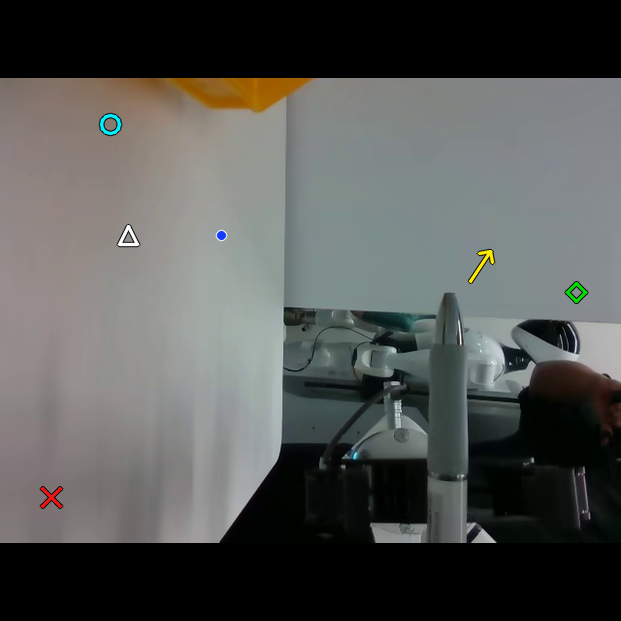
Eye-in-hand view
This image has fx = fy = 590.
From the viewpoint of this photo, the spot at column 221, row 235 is five hundred twenty-seven millimetres away.
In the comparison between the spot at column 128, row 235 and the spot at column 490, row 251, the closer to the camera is the spot at column 128, row 235.
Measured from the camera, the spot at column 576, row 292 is seven hundred millimetres away.
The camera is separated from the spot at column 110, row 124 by three hundred forty-four millimetres.
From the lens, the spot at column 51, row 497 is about three hundred seven millimetres away.
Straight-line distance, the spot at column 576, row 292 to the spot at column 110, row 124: five hundred sixty-seven millimetres.
